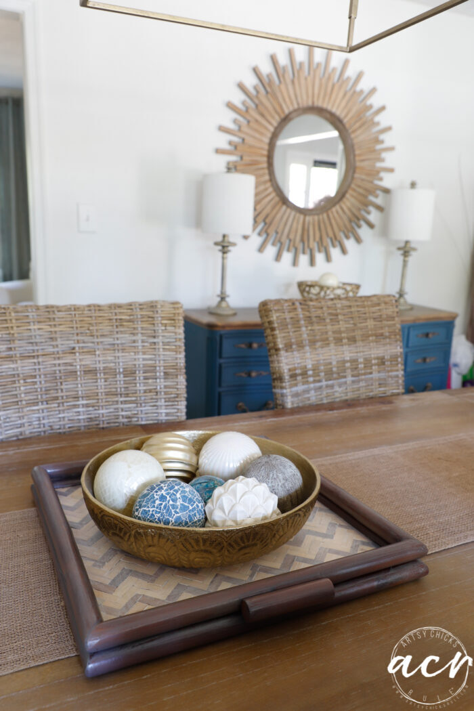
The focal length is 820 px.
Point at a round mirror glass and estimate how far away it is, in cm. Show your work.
Location: (309, 161)
Endpoints: (308, 112), (310, 210)
Size in pixels = sqrt((310 - 308)^2 + (210 - 112)^2) = 98 px
True size ≈ 46.4 cm
Distance from the camera = focal length * true size / size in pixels = 820 * 46.4 / 98 = 388.2 cm
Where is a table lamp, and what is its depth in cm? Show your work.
Location: (227, 219)
Endpoints: (223, 314), (229, 172)
Size in pixels = sqrt((229 - 223)^2 + (314 - 172)^2) = 142 px
True size ≈ 57.6 cm
Distance from the camera = focal length * true size / size in pixels = 820 * 57.6 / 142 = 332.6 cm
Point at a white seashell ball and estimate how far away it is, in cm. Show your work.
Location: (241, 503)
Endpoints: (205, 510), (277, 497)
Size in pixels = sqrt((277 - 205)^2 + (510 - 497)^2) = 73 px
True size ≈ 10.5 cm
Distance from the camera = focal length * true size / size in pixels = 820 * 10.5 / 73 = 117.9 cm
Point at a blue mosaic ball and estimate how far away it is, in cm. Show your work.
Location: (170, 505)
Endpoints: (137, 500), (203, 509)
Size in pixels = sqrt((203 - 137)^2 + (509 - 500)^2) = 67 px
True size ≈ 9.7 cm
Distance from the camera = focal length * true size / size in pixels = 820 * 9.7 / 67 = 118.7 cm
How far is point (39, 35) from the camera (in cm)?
311.4
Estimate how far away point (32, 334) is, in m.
1.79
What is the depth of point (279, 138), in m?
3.79
